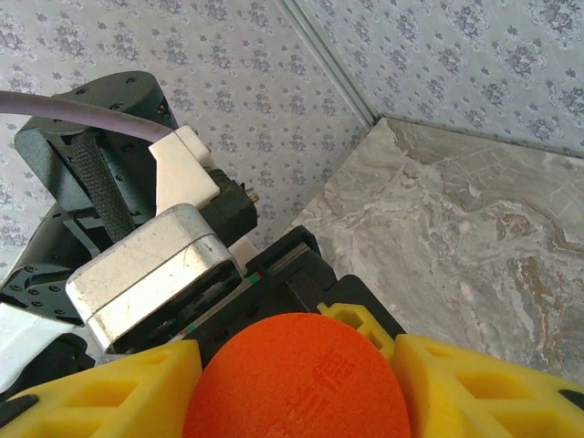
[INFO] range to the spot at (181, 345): 8.6 centimetres
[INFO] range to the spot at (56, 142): 15.7 centimetres
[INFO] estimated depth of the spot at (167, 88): 69.3 centimetres
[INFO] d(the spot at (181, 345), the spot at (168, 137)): 7.0 centimetres
